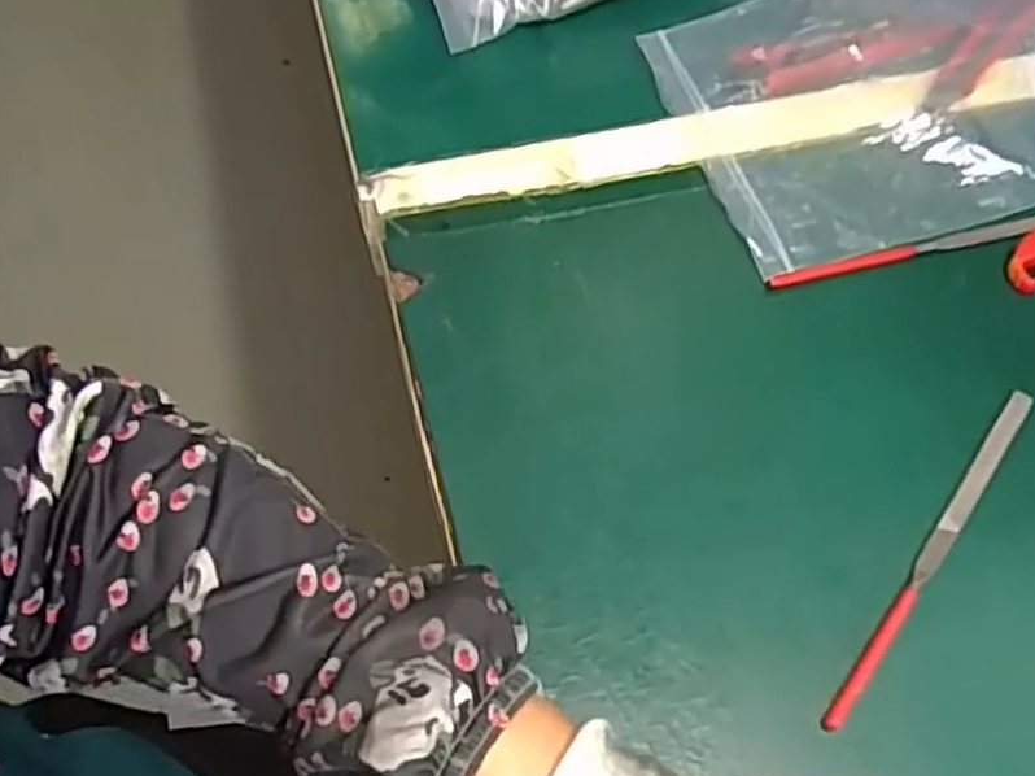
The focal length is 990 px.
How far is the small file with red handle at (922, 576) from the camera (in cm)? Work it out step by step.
Edge pixels: (1025, 394), (828, 732)
Actual size ≈ 13.6 cm
Size in pixels = √((1025 − 828)² + (732 − 394)²) = 391 px
Distance = focal length × actual size / size in pixels = 990 × 13.6 / 391 = 34.4 cm
